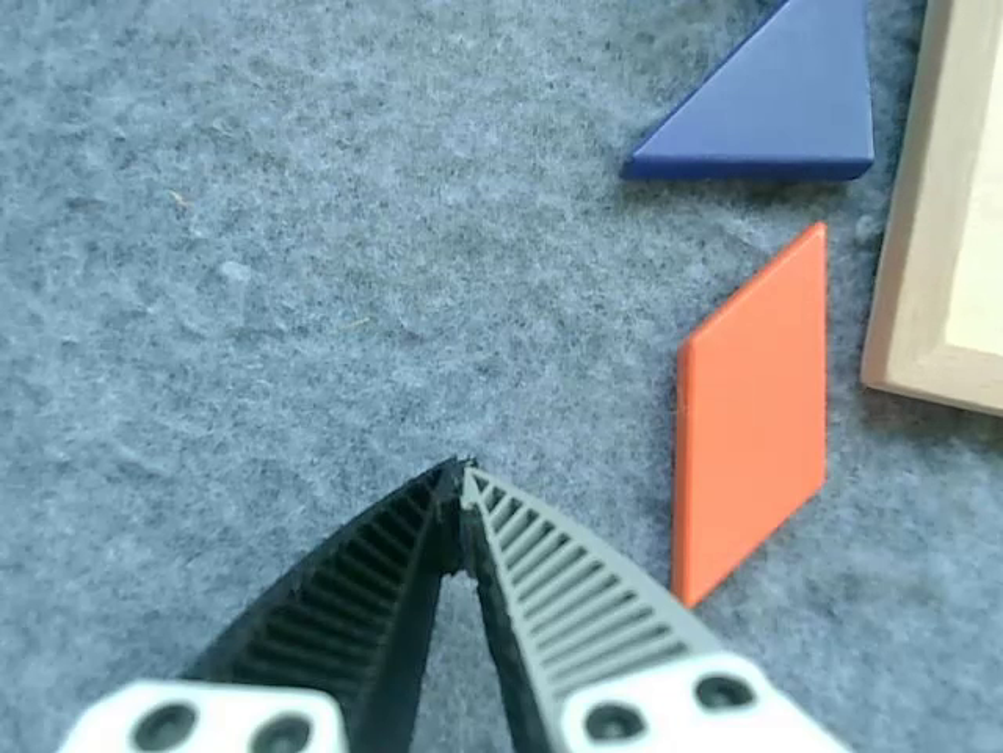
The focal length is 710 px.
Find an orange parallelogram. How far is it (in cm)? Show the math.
Pixel: (749, 432)
Opposite edges: (677, 412), (824, 417)
Size in the image = sqrt((824 - 677)**2 + (417 - 412)**2) = 147 px
Actual size ~ 2.6 cm
Distance from the camera = focal length * actual size / size in the image = 710 * 2.6 / 147 = 12.6 cm
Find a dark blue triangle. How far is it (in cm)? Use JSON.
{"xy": [781, 113], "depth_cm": 13.1}
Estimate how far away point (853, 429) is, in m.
0.14
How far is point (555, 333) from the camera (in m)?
0.14
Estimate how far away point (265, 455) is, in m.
0.13
